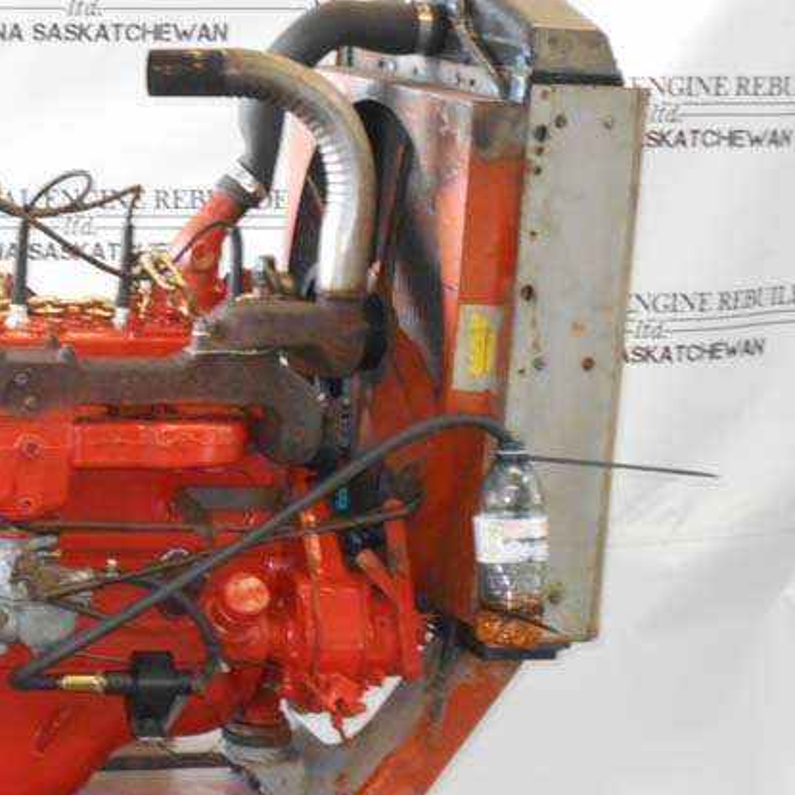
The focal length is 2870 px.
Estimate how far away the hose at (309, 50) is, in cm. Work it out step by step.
Opposite edges: (220, 186), (429, 4)
Real size ≈ 28.3 cm
Size in the image = √((429 − 220)² + (186 − 4)²) = 277 px
Distance from the camera = focal length × real size / size in the image = 2870 × 28.3 / 277 = 293.2 cm
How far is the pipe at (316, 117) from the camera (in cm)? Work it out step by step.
Opposite edges: (158, 49), (366, 293)
Real size ≈ 30.7 cm
Size in the image = √((366 − 158)² + (293 − 49)²) = 321 px
Distance from the camera = focal length × real size / size in the image = 2870 × 30.7 / 321 = 274.5 cm
